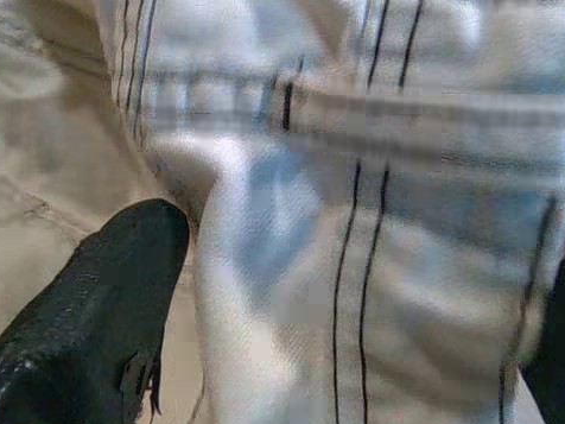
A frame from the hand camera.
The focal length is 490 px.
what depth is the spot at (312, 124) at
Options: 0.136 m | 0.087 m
0.087 m
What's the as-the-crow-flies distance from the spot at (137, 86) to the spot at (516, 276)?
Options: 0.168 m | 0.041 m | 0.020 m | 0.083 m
0.083 m
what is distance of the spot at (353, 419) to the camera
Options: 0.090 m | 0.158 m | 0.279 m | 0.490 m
0.090 m
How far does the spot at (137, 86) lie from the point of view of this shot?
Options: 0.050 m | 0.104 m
0.104 m
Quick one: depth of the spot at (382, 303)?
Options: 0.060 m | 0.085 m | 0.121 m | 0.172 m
0.085 m
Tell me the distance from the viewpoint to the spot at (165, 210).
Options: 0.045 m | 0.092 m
0.092 m
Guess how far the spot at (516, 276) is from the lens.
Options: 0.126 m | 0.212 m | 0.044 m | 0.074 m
0.074 m
